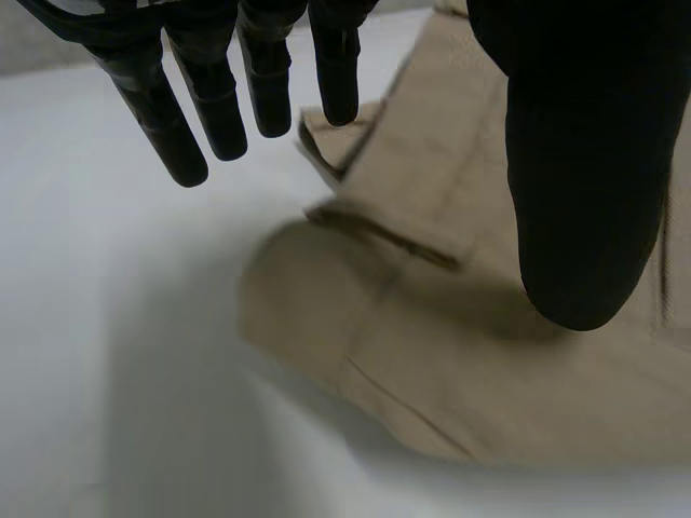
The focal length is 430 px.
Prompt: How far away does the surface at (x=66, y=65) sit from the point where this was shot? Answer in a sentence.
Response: The surface at (x=66, y=65) sits 21.4 inches from the camera.

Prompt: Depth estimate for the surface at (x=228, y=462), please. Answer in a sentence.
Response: The camera sees the surface at (x=228, y=462) at a depth of 7.2 inches.

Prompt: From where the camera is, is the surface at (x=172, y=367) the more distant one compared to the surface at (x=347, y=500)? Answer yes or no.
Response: yes

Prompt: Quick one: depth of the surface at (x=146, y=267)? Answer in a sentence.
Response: Relative to the camera, the surface at (x=146, y=267) sits at a depth of 9.6 inches.

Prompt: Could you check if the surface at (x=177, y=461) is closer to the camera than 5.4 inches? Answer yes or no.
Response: no

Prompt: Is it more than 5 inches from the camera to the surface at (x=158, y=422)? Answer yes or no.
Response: yes

